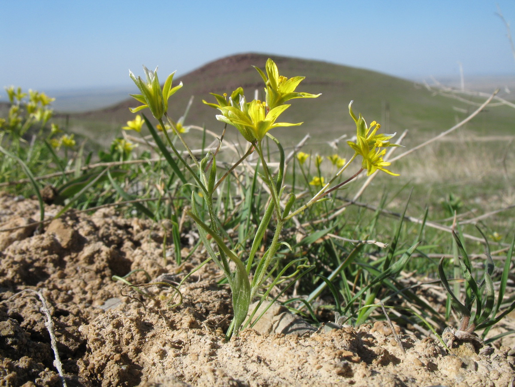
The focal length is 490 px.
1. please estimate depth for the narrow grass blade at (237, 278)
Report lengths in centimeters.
16.4 cm.
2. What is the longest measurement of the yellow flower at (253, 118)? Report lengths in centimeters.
2.6 cm.
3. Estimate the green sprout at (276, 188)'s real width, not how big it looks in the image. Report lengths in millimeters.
78 mm.
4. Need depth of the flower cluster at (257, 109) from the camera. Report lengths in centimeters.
14.7 cm.
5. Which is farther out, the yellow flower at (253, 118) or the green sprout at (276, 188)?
The green sprout.
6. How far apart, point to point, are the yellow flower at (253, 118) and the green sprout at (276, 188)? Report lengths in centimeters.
3.1 cm.
